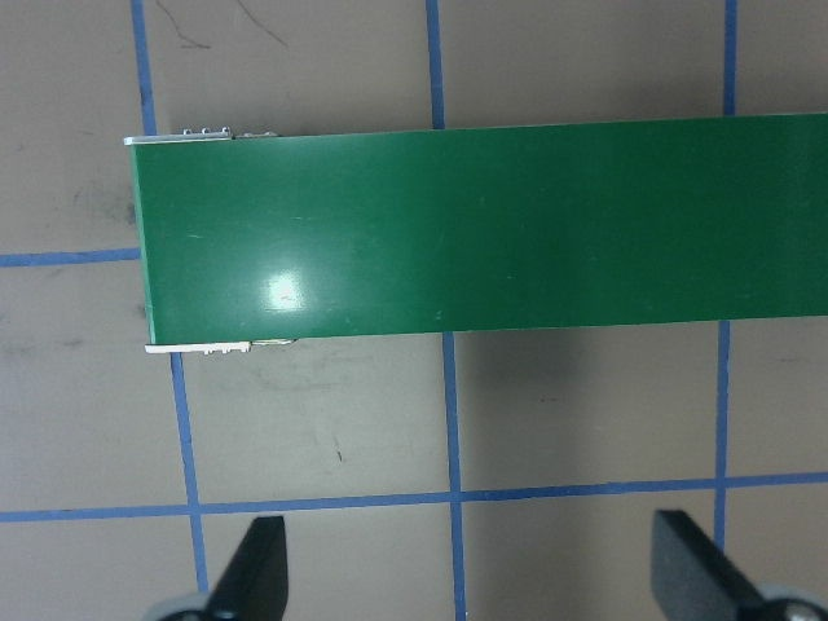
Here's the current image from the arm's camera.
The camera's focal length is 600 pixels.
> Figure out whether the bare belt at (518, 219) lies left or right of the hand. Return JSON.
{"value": "right"}
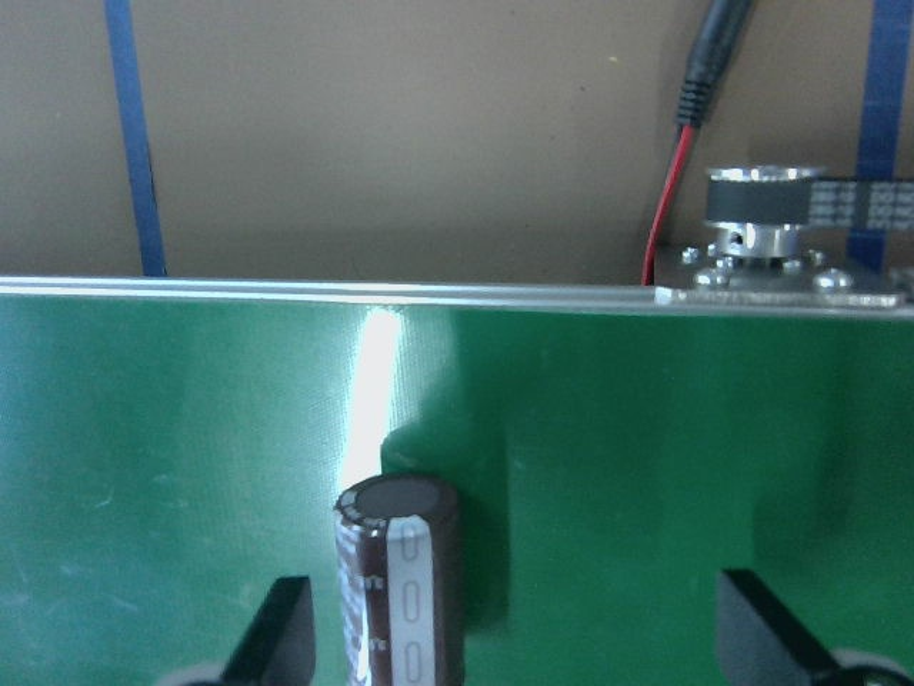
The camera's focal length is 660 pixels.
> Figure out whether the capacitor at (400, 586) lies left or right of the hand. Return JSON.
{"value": "left"}
